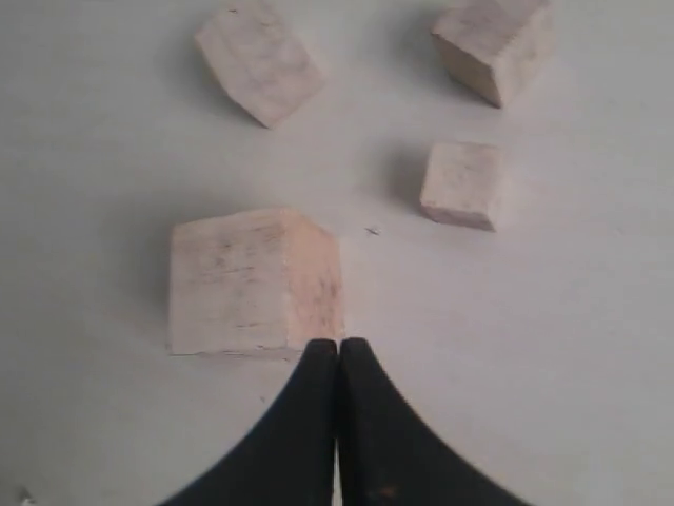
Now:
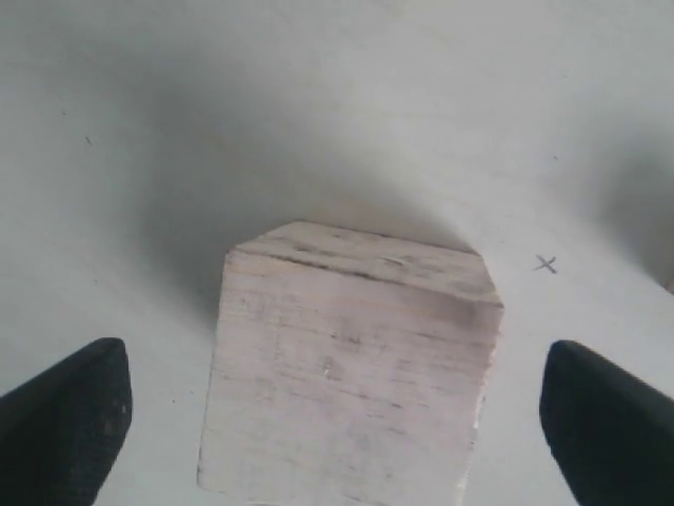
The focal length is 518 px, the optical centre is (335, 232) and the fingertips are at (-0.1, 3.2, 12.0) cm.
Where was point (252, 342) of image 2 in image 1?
[185, 264]
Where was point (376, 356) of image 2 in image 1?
[238, 248]
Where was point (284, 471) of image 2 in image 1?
[207, 326]
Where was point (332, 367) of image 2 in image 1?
[220, 262]
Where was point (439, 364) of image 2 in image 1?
[264, 240]
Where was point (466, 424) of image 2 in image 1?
[280, 263]
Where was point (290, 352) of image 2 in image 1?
[201, 262]
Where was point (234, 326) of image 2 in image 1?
[177, 259]
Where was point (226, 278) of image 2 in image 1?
[172, 238]
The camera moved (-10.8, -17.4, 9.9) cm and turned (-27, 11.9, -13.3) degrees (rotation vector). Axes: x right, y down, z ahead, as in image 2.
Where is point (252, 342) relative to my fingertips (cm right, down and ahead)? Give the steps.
Same point in image 1: (185, 264)
Lens distortion: small
Without the rotation = (185, 264) rotated by (27, -11.9, 13.3) degrees = (61, -61)
Disparity in y = -61 - 342 = -403 px
Pixels from centre = -61 - 232 = -293 px
Depth = (focal length · move down - pixels from centre · move ahead) / disparity = (518 · (-17.4) - (-293) · 9.9) / (-403) = (-9013.2 - (-2900.7)) / (-403) = -6112.5 / (-403) = 15.2 cm
Right of the camera = (x - centre x) · depth / focal length = (252 - 335) · 15.2 / 518 = -2.4 cm
Down from the camera = (y - centre y) · depth / focal length = (342 - 232) · 15.2 / 518 = 3.2 cm
From the fingertips = (right, down, depth) - fingertips = (-2.4, 3.2, 15.2) - (-0.1, 3.2, 12.0) = (-2.3, 0.0, 3.2) cm
Is that point where the fingertips would close? no
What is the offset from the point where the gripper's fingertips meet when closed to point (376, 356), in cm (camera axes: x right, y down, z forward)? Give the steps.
Same point in image 1: (238, 248)
Lens distortion: small
Without the rotation = (238, 248) rotated by (27, -11.9, 13.3) degrees = (131, -62)
Disparity in y = -62 - 356 = -418 px
Pixels from centre = -62 - 232 = -294 px
Depth = (focal length · move down - pixels from centre · move ahead) / disparity = (518 · (-17.4) - (-294) · 9.9) / (-418) = (-9013.2 - (-2910.6)) / (-418) = -6102.6 / (-418) = 14.6 cm
Right of the camera = (x - centre x) · depth / focal length = (376 - 335) · 14.6 / 518 = 1.2 cm
Down from the camera = (y - centre y) · depth / focal length = (356 - 232) · 14.6 / 518 = 3.5 cm
From the fingertips = (right, down, depth) - fingertips = (1.2, 3.5, 14.6) - (-0.1, 3.2, 12.0) = (1.3, 0.3, 2.6) cm
Is that point where the fingertips would close? no
